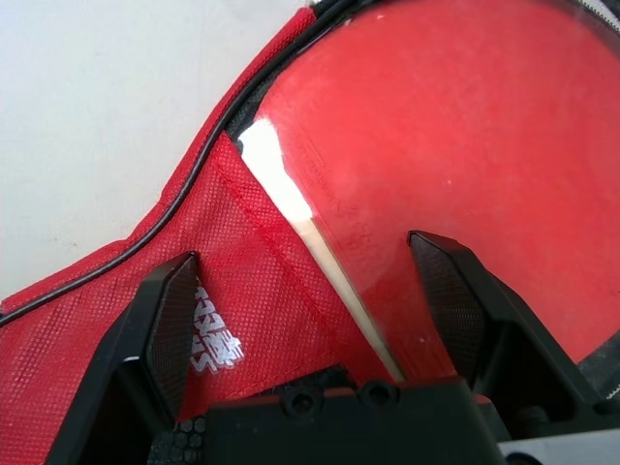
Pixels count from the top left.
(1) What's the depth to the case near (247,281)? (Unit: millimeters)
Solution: Close to 141mm.
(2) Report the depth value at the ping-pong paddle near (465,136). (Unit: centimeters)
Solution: Estimated at 15.2cm.
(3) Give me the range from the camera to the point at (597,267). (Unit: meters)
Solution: 0.149m.
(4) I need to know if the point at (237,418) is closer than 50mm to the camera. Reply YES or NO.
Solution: NO
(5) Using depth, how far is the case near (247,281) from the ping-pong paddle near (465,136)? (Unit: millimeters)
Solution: Estimated: 103mm.
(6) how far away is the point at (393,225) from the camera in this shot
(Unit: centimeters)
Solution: 14.9cm.
